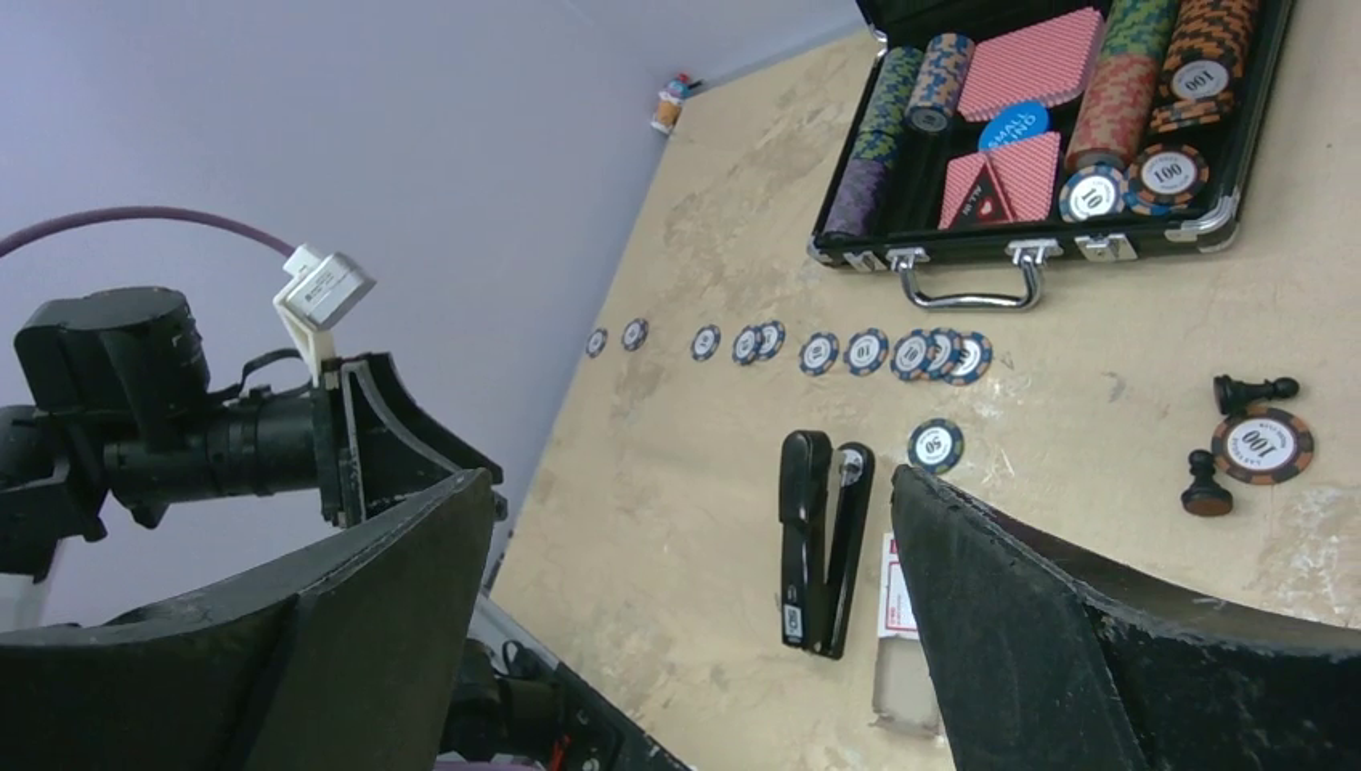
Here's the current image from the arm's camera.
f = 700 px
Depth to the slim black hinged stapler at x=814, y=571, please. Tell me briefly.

The depth of the slim black hinged stapler at x=814, y=571 is 18.3 in.

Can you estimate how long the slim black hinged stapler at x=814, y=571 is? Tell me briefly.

The longest visible dimension of the slim black hinged stapler at x=814, y=571 is 5.4 in.

